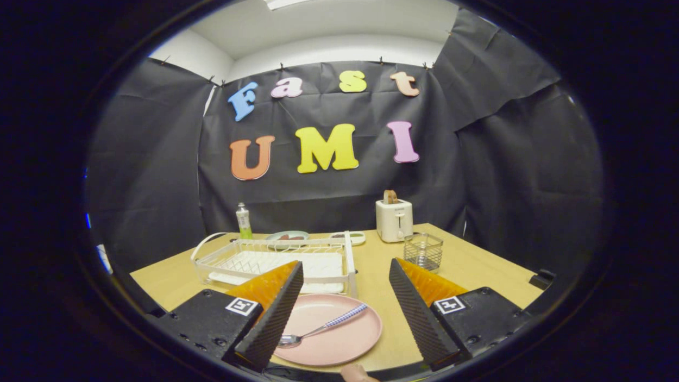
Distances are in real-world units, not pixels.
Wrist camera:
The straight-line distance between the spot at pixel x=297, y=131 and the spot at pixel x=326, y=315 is 1010 mm.
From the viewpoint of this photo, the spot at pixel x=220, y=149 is 947 mm away.
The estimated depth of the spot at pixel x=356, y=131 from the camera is 967 mm.
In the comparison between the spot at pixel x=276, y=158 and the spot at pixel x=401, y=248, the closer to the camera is the spot at pixel x=401, y=248.
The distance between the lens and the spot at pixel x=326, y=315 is 240 mm.
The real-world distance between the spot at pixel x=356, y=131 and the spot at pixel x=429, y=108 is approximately 575 mm.
